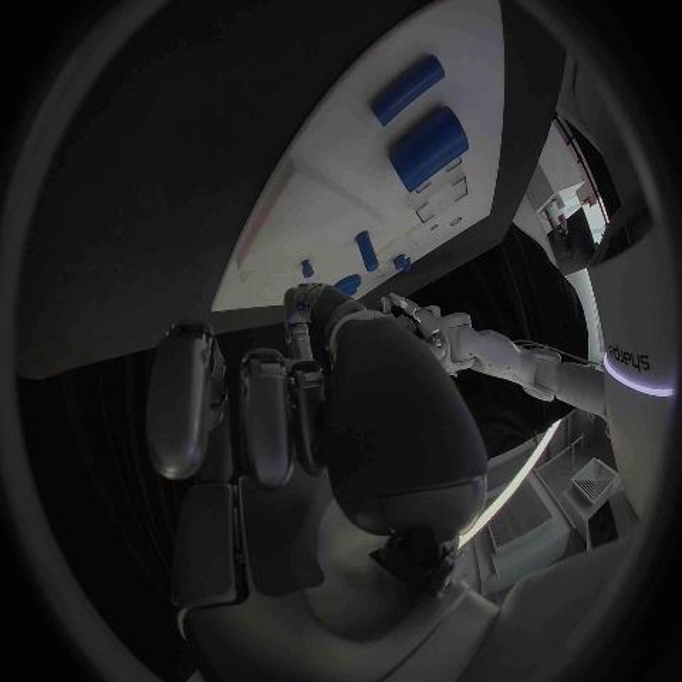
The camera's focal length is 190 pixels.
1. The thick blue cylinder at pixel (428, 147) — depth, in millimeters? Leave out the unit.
99
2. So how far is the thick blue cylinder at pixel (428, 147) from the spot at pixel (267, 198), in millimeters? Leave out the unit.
120
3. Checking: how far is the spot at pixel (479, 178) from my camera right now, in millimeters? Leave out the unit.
177
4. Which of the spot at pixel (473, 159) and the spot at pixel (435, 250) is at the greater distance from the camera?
spot at pixel (435, 250)
